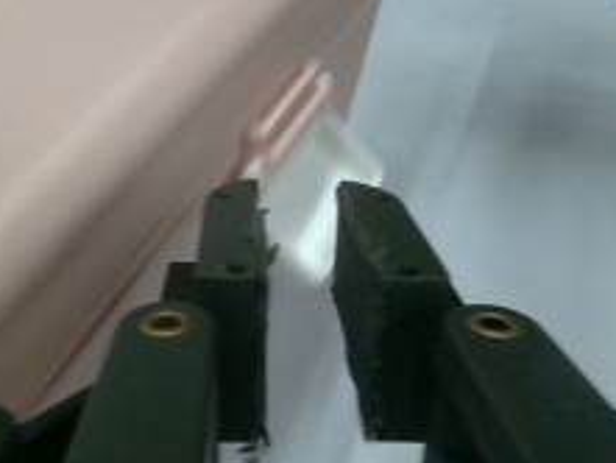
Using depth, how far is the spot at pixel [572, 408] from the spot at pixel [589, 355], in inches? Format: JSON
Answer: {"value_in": 9}
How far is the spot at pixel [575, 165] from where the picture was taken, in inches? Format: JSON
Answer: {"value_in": 14}
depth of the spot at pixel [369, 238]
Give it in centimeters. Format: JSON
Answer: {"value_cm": 9}
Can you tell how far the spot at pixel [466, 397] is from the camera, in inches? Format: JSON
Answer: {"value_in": 3}
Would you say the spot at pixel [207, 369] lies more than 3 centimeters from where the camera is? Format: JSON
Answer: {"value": true}
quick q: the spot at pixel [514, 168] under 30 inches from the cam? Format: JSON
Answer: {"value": true}
